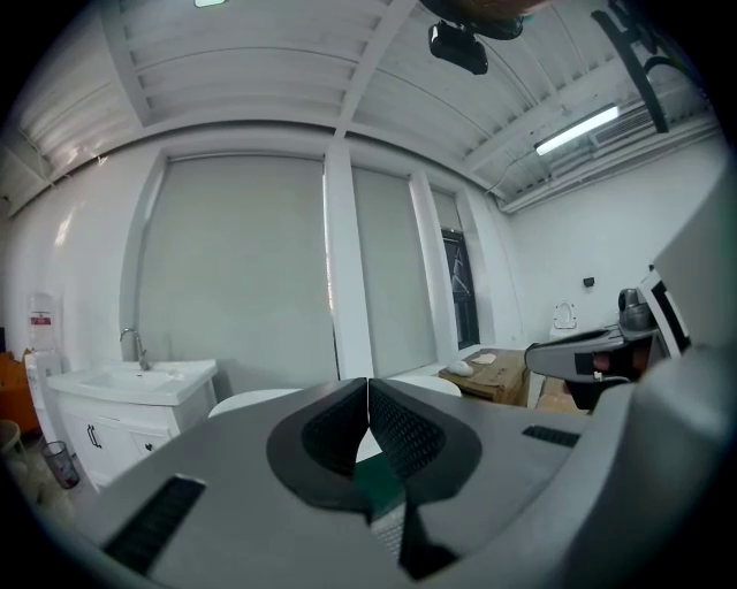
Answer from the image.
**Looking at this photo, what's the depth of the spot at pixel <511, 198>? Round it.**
2.4 metres

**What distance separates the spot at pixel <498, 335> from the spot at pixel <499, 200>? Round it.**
2.4 metres

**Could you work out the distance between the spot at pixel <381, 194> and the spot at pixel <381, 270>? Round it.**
0.8 metres

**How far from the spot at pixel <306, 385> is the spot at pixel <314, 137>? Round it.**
2.1 metres

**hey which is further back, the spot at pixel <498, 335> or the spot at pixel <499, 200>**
the spot at pixel <499, 200>

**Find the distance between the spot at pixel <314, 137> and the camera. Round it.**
1.2 metres

